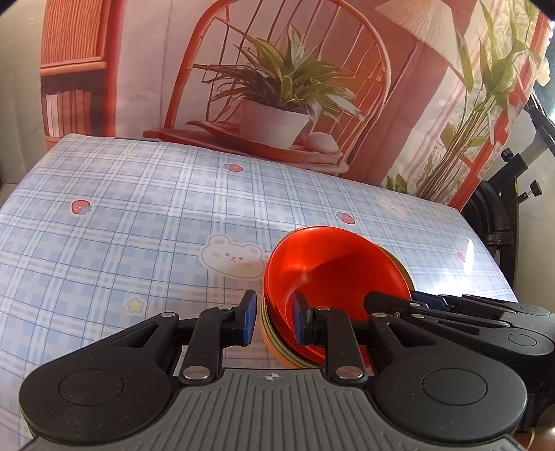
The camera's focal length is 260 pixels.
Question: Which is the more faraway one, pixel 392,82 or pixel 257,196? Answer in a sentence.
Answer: Between pixel 392,82 and pixel 257,196, the greater distance from the camera belongs to pixel 392,82.

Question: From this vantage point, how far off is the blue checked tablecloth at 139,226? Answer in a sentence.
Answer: The blue checked tablecloth at 139,226 has a depth from the camera of 9.9 inches.

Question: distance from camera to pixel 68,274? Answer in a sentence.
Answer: Measured from the camera, pixel 68,274 is 7.3 inches away.

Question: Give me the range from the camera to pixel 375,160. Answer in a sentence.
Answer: In camera coordinates, pixel 375,160 has a depth of 23.4 inches.

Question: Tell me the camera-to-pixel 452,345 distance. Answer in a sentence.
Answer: Pixel 452,345 sits 2.4 inches from the camera.

